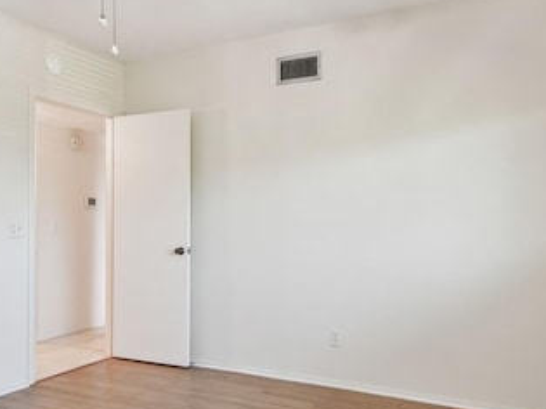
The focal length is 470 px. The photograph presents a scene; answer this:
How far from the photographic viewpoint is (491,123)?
293cm

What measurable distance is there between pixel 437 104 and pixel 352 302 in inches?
57.9

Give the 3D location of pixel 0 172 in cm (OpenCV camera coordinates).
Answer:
(-187, -21, 338)

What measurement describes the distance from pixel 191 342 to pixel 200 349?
10 cm

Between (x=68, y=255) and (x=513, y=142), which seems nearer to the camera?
(x=513, y=142)

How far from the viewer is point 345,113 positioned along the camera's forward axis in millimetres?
3409

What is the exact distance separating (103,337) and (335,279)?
2873mm

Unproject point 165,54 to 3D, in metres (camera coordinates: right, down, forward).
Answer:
(-0.92, -1.29, 4.20)

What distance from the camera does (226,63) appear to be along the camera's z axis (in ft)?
12.9

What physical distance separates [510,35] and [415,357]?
2153 mm

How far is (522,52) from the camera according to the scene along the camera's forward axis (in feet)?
9.41

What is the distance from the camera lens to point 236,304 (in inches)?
150

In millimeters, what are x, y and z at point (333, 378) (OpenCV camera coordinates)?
(453, 1278, 3391)

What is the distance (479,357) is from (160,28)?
10.6ft

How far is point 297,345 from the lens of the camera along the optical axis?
140 inches

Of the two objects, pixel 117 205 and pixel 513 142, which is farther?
pixel 117 205

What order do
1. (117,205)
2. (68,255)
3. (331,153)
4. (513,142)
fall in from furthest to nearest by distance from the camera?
(68,255) > (117,205) > (331,153) > (513,142)

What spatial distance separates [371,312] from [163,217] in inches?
74.0

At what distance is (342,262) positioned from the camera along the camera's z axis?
3.39 m

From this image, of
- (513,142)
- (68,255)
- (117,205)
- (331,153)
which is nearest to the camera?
(513,142)

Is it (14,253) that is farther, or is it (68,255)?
(68,255)

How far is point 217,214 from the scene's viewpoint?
12.8 ft

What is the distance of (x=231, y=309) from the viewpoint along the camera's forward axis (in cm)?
382
